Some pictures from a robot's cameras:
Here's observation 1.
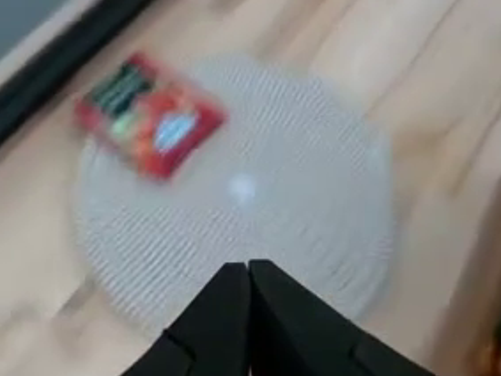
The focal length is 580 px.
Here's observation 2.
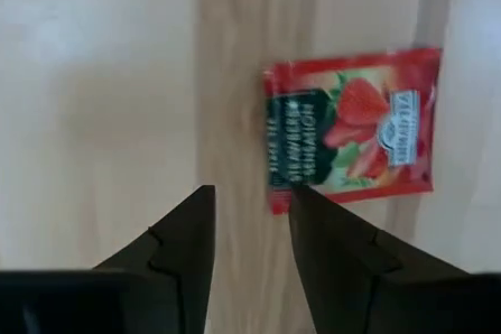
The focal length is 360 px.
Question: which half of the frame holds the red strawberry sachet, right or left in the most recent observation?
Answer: right

